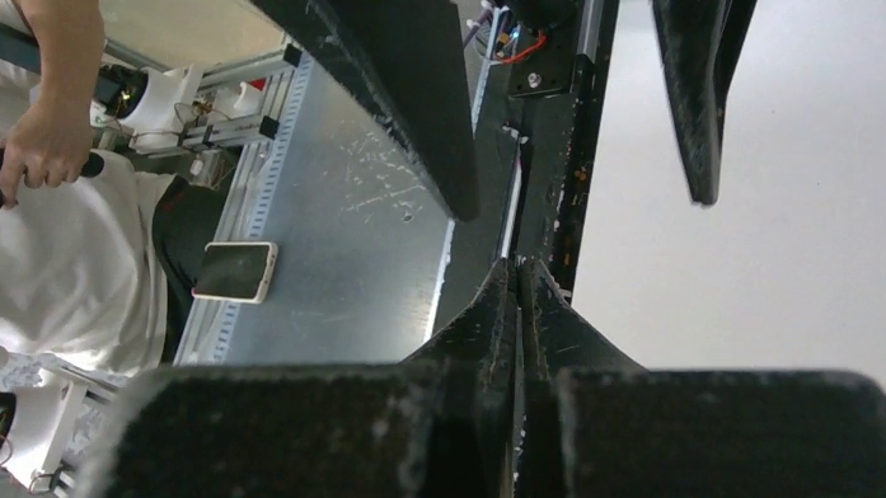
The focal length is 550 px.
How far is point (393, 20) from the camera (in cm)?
14.0
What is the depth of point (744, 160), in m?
0.424
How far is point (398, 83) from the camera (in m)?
0.139
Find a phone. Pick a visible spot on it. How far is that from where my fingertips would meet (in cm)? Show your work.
Where the fingertips would meet: pixel (519, 272), depth ≈ 14.9 cm
Phone: pixel (238, 262), depth ≈ 73.5 cm
Forward = object depth − fingertip depth = 73.5 − 14.9 = 58.6 cm
Right of the fingertips ≈ -38.2 cm
Down from the fingertips ≈ 5.7 cm
Total distance = √(forward² + right² + down²) = √(58.6² + (-38.2)² + 5.7²) = 70.2 cm
